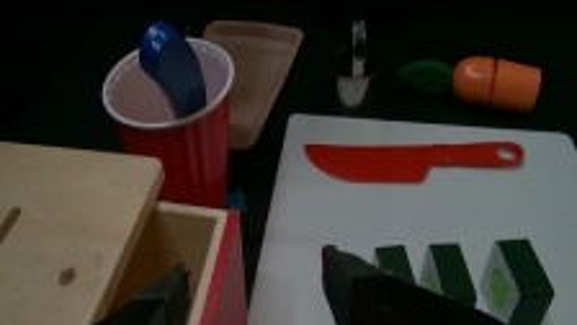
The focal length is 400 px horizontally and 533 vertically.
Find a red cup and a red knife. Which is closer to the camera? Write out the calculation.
Red cup: at (194, 153), depth ≈ 27.7 cm
Red knife: at (387, 163), depth ≈ 36.3 cm
Comparison: 27.7 < 36.3
Closer to the camera: red cup
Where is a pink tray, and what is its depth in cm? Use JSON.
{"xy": [261, 52], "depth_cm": 51.2}
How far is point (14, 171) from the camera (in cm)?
24.0
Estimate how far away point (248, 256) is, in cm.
32.1
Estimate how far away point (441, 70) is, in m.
0.41
